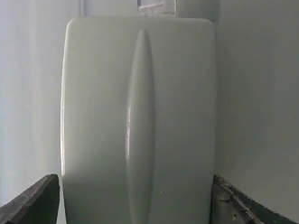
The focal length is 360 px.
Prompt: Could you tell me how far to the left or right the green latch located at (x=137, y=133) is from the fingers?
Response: For the green latch located at (x=137, y=133): 0.3 cm to the right.

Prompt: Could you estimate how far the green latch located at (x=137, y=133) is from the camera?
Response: The depth is 12.8 cm.

